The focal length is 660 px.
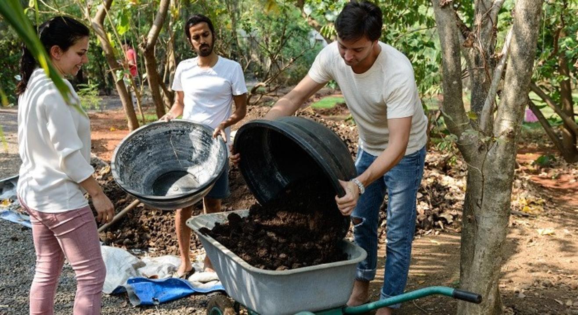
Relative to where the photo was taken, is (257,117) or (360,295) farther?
(257,117)

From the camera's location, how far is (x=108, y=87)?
58.0ft

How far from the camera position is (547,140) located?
36.7ft

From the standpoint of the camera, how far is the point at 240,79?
4.34 m

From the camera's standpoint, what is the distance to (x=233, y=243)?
122 inches

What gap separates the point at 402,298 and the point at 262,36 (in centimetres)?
941

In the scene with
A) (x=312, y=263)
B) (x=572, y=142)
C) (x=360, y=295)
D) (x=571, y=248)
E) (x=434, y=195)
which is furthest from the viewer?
(x=572, y=142)

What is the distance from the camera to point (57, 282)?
3.07m

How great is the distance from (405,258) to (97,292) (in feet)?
5.19

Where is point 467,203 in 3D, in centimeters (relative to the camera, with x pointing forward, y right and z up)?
(313, 86, -22)

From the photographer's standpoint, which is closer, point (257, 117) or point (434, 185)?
point (434, 185)

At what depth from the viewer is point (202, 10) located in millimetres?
11344

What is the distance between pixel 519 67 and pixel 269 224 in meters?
1.37

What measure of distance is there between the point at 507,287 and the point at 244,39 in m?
12.5

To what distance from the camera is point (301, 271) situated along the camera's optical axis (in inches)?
106

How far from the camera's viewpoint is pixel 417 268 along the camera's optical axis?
4.78 meters

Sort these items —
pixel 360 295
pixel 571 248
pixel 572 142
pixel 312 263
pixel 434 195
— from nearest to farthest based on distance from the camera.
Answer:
pixel 312 263 → pixel 360 295 → pixel 571 248 → pixel 434 195 → pixel 572 142

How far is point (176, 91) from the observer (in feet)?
15.0

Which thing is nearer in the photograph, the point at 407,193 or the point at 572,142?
the point at 407,193

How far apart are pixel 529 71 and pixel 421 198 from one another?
12.3 feet

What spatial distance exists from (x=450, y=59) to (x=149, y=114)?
1063cm

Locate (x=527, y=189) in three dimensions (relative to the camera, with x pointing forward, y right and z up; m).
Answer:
(7.16, 2.60, -0.35)

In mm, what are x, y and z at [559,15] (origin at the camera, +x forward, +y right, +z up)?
(6383, 2632, 1388)
